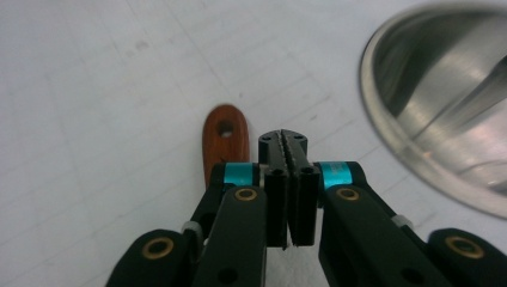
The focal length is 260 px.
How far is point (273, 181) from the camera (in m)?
0.070
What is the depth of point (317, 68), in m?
0.161
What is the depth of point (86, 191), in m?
0.134
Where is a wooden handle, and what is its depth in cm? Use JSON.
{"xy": [226, 145], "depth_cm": 12.6}
